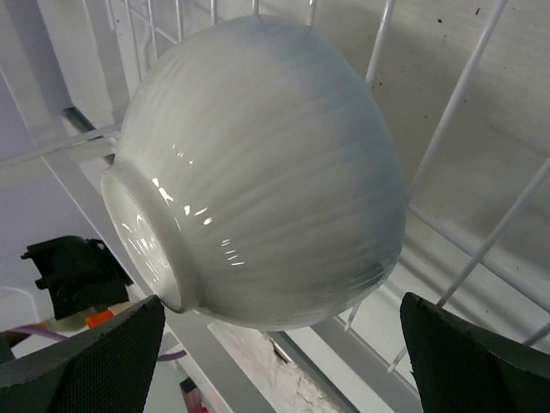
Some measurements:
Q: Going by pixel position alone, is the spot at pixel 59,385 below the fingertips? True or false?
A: True.
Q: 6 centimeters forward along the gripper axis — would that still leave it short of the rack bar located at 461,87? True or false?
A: False.
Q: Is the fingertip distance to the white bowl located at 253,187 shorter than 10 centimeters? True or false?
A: True.
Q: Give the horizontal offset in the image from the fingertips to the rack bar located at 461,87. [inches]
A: right 2.4
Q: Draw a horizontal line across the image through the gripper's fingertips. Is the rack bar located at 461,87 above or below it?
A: Above.
